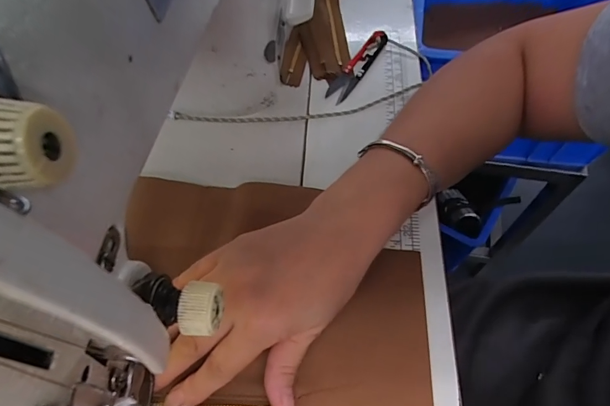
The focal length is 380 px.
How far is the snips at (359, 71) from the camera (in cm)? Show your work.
Endpoints: (383, 31), (326, 98)
Actual span: about 9.1 cm
Apparent span = sqrt((383 - 326)^2 + (98 - 31)^2) = 88 px
Distance = focal length * actual span / apparent span = 380 * 9.1 / 88 = 39.3 cm
